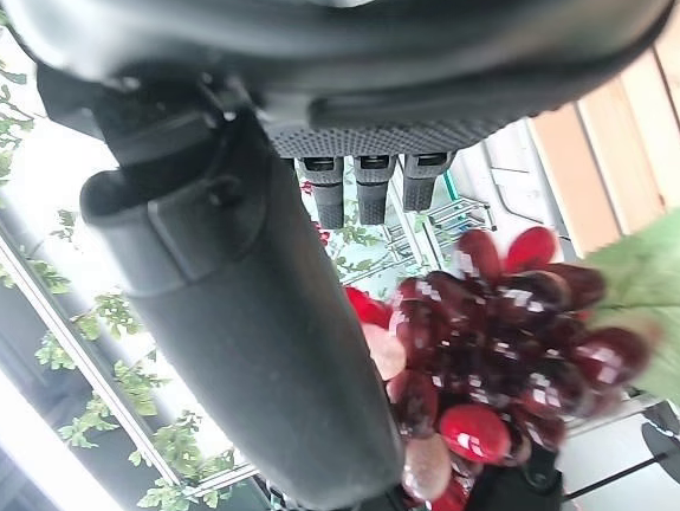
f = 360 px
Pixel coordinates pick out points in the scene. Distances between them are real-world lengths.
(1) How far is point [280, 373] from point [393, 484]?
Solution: About 6 cm, straight-line.
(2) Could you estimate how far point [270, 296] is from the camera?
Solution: About 6 cm from the camera.
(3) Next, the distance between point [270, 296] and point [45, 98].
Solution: Roughly 5 cm in a straight line.
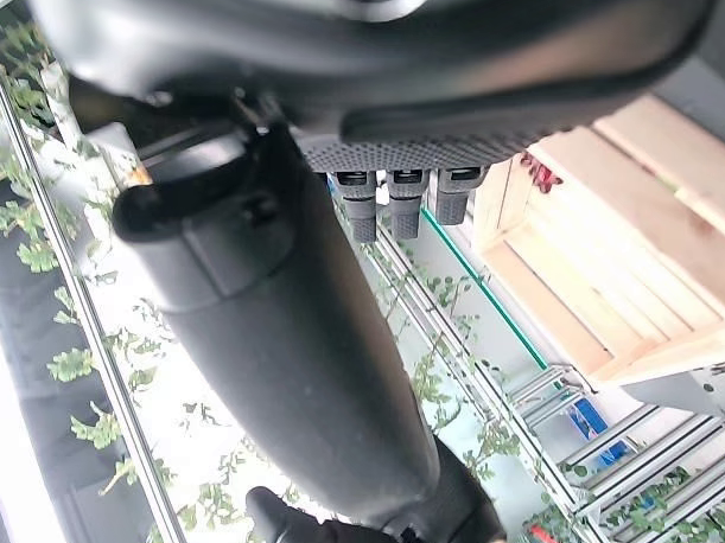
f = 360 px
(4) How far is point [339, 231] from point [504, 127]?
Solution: About 4 cm, straight-line.
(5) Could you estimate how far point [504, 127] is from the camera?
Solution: About 6 cm from the camera.
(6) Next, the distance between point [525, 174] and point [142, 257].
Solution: Roughly 60 cm in a straight line.
